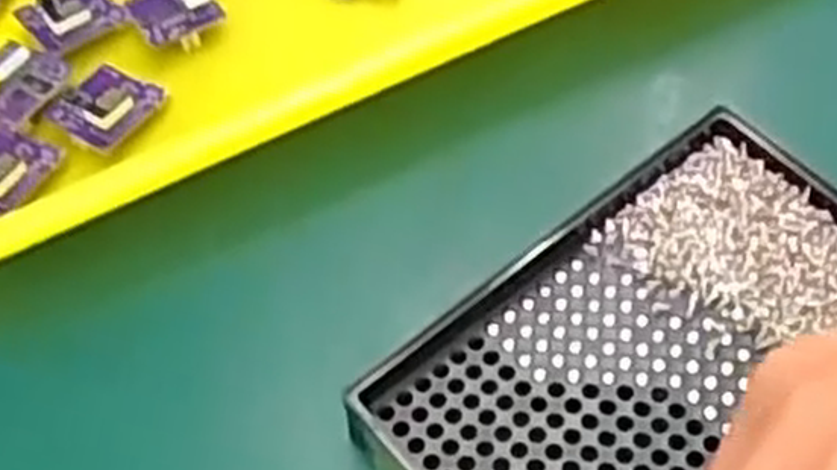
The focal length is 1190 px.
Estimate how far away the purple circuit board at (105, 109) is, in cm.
35.8
